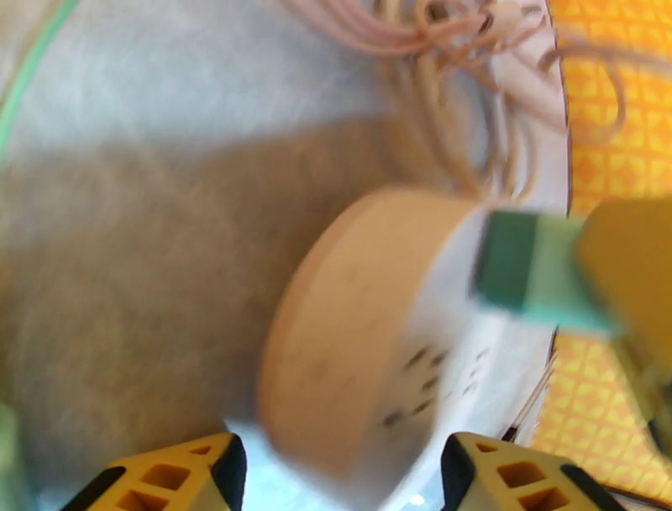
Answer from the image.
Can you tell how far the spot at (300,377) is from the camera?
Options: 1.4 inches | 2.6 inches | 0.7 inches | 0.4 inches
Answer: 2.6 inches
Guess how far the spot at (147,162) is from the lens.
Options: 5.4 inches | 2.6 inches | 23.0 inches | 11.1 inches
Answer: 2.6 inches
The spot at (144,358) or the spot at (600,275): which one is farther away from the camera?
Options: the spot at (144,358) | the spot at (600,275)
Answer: the spot at (144,358)
